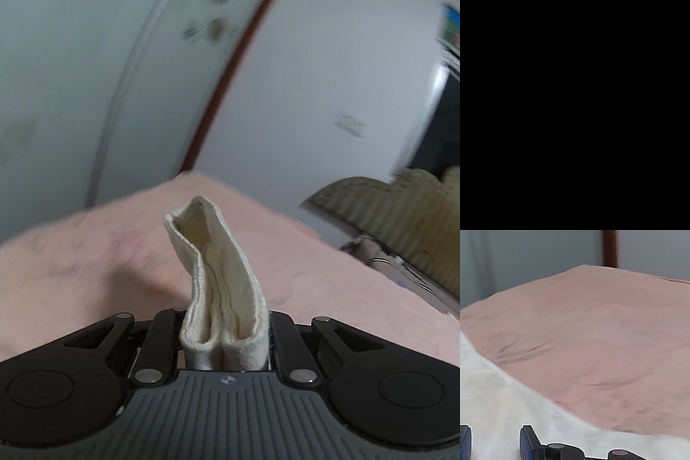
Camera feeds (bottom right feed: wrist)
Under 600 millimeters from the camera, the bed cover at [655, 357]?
yes
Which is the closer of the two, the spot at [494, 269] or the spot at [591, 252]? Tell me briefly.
Should be the spot at [494, 269].
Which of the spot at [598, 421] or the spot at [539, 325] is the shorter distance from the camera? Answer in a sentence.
It's the spot at [598, 421].
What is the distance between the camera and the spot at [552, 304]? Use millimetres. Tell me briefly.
593 millimeters.
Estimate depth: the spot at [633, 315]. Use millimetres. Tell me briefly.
Roughly 547 millimeters.
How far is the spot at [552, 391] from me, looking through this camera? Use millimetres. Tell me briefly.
About 357 millimeters.
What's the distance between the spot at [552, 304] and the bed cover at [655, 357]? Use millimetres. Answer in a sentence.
It comes to 256 millimeters.
